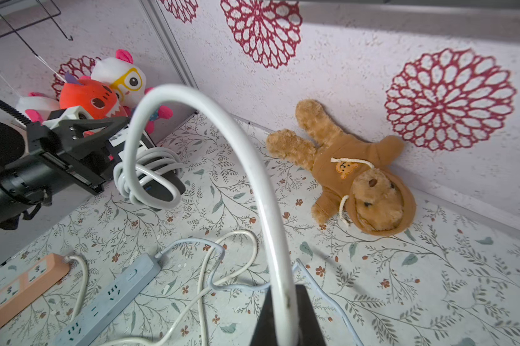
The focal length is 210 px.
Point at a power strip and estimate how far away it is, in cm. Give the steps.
Pixel: (73, 340)
Opposite edges: (95, 297), (116, 316)
Span in pixels = √((116 − 95)² + (316 − 297)²) = 28 px
True span ≈ 5.1 cm
Depth = focal length × true span / span in pixels = 210 × 5.1 / 28 = 38.2 cm
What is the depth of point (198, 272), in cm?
41.7
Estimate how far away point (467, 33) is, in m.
0.28
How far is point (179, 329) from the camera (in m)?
0.36
